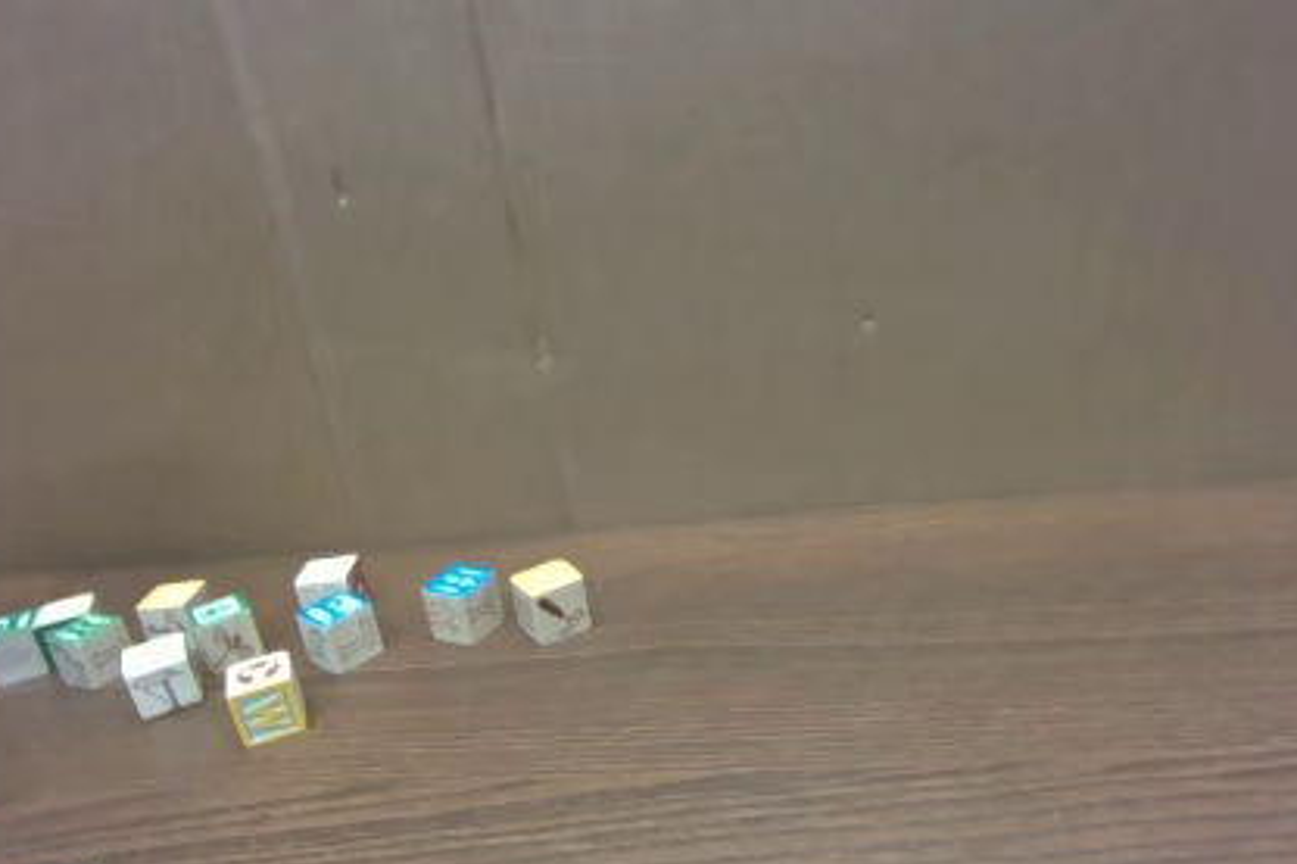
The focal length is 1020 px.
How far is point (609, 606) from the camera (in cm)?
55.5
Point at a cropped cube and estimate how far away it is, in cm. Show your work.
Pixel: (547, 591)
Endpoints: (539, 565), (562, 636)
Size in pixels = √((562 − 539)² + (636 − 565)²) = 75 px
Actual size ≈ 3.9 cm
Depth = focal length × actual size / size in pixels = 1020 × 3.9 / 75 = 53.0 cm
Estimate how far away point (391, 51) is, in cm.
55.4
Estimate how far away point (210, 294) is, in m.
0.64
